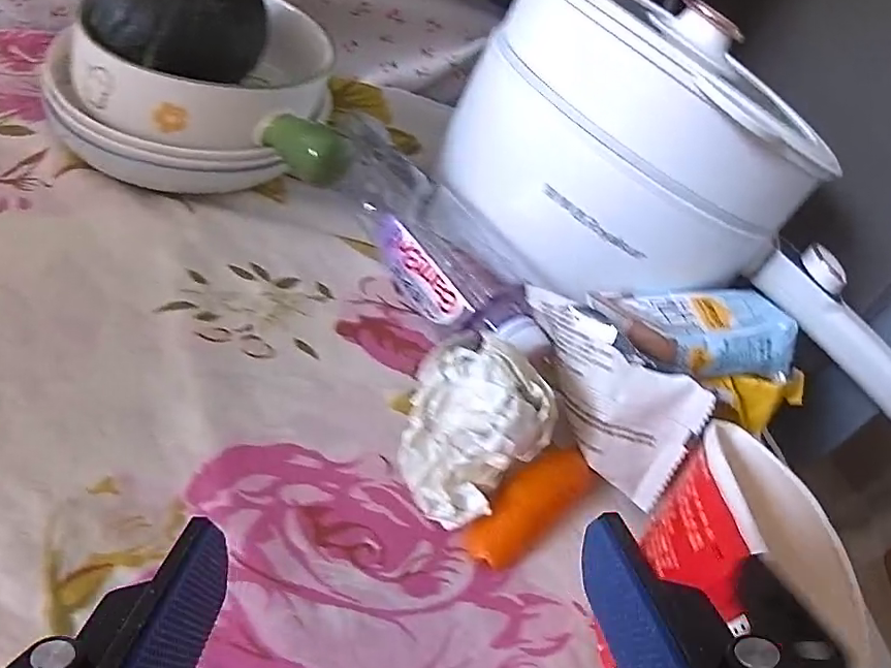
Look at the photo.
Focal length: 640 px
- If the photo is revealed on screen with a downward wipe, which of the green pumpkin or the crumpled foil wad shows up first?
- the green pumpkin
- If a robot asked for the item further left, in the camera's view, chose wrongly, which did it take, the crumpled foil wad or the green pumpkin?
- the crumpled foil wad
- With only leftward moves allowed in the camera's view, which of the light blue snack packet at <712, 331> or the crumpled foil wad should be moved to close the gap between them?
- the light blue snack packet
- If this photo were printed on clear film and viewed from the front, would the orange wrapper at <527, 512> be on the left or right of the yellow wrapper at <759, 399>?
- left
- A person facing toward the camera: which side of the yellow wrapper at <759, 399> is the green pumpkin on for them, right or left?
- right
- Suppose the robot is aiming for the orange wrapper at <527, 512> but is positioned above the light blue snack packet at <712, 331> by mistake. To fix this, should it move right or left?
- left
